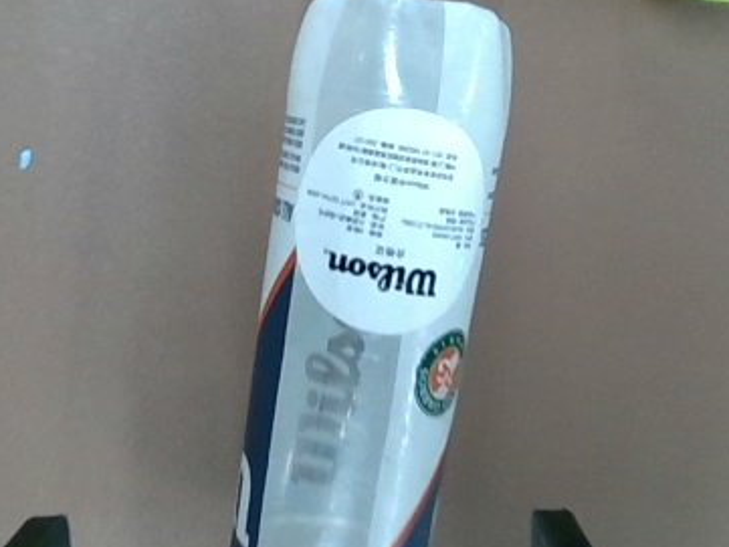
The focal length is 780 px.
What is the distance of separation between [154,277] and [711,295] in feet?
0.772

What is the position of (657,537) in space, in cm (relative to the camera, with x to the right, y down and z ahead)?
(13.5, 12.2, 36.4)

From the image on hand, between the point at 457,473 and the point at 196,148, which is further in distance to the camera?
the point at 457,473

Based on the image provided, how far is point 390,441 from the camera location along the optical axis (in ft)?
0.833

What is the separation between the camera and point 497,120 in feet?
0.807

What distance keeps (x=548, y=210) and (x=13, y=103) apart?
8.25 inches

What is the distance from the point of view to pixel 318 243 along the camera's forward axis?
0.797 feet

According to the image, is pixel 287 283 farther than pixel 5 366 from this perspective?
No

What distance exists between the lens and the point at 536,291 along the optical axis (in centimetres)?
32.7

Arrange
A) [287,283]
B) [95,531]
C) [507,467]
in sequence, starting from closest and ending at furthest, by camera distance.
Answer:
1. [287,283]
2. [95,531]
3. [507,467]

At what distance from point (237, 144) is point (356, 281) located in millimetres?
86

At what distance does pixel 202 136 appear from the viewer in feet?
0.955

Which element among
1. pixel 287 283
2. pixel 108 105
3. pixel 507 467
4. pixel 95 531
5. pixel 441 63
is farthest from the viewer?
pixel 507 467

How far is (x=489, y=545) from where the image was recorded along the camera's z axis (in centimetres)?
35.1

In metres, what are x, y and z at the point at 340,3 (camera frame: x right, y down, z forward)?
(-0.007, -0.083, 0.236)

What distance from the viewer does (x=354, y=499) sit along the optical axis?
0.257 m

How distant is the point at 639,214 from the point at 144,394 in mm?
215

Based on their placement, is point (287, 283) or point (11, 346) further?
point (11, 346)

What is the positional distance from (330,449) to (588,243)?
14.4cm

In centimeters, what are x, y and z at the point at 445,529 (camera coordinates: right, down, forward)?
(3.5, 11.2, 34.6)

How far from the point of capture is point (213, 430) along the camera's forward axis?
1.044ft

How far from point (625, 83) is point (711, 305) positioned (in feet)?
0.347

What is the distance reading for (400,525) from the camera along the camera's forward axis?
0.263 meters
